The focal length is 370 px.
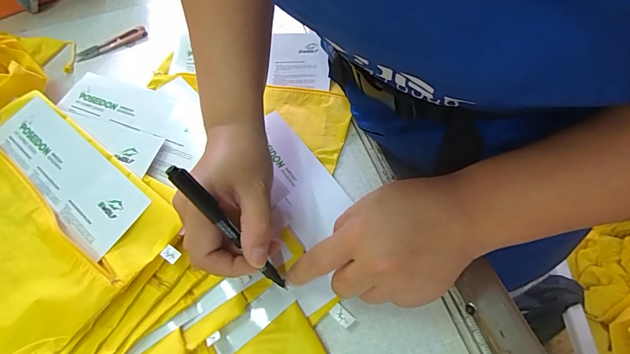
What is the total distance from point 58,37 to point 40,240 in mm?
397

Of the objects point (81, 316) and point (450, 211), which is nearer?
point (450, 211)

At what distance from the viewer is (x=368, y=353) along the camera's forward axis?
264 mm

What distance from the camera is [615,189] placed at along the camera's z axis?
0.671 ft

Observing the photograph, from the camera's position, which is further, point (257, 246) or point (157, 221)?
point (157, 221)

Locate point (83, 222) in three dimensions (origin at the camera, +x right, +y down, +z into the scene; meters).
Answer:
(-0.200, 0.039, 0.318)

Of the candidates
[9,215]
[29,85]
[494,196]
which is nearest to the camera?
[494,196]

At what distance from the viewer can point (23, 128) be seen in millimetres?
381

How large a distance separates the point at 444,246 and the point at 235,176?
14.7cm

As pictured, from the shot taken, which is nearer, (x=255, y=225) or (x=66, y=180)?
(x=255, y=225)

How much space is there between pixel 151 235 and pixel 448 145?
25.7cm

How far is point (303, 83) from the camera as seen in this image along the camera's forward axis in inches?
17.32

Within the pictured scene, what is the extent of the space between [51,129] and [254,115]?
23.9cm

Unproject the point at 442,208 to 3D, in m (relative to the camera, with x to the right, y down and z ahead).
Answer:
(0.083, 0.021, 0.240)

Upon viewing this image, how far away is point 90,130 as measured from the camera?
373mm

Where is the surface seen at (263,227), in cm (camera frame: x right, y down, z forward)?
(-3.5, 3.4, 24.8)

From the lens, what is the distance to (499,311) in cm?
27.2

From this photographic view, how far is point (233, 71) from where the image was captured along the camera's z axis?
290 millimetres

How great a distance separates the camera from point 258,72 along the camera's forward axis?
30.7 centimetres

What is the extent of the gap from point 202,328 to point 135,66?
15.93 inches

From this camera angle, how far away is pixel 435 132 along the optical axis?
1.015 ft

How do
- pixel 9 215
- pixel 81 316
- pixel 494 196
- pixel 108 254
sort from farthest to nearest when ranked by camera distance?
pixel 9 215 → pixel 108 254 → pixel 81 316 → pixel 494 196

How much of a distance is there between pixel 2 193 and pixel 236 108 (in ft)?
0.815
